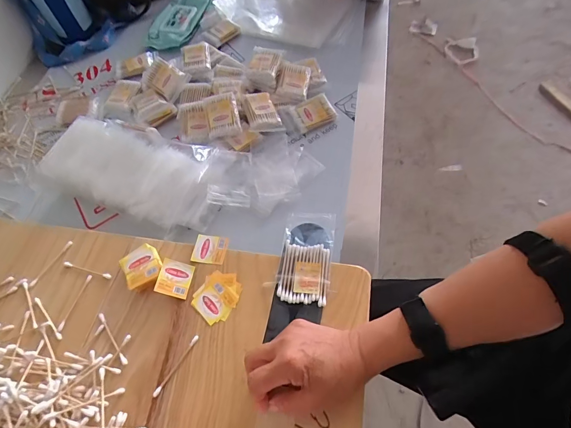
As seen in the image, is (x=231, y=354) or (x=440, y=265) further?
(x=440, y=265)

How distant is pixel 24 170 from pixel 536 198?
1.252 metres

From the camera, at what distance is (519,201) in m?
0.978

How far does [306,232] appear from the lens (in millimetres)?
441

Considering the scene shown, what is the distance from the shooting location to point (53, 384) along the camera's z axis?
35.7 centimetres

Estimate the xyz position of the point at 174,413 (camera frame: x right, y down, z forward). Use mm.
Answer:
(-115, 207, 350)

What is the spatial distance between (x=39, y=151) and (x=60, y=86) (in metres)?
0.179

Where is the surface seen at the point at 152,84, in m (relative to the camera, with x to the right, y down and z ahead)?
(-0.259, -0.251, 0.654)

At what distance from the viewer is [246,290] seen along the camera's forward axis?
1.365 feet

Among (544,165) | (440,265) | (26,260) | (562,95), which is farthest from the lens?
(562,95)

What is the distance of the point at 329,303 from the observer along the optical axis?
0.396 metres

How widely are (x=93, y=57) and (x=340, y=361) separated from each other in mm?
820

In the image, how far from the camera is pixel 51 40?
0.754 m

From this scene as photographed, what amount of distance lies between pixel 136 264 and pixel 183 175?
0.168 m

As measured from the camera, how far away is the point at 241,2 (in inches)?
31.47

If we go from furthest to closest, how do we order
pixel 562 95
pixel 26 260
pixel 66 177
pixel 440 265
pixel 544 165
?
1. pixel 562 95
2. pixel 544 165
3. pixel 440 265
4. pixel 66 177
5. pixel 26 260

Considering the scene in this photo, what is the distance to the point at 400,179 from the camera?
1079 mm

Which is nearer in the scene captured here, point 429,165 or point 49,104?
point 49,104

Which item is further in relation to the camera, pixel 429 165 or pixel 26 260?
pixel 429 165

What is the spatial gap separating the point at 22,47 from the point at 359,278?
85.2 centimetres

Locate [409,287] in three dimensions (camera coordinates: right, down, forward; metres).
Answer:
(0.155, 0.092, 0.421)

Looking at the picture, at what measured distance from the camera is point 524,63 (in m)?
1.255

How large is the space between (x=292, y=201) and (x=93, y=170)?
31.0 cm
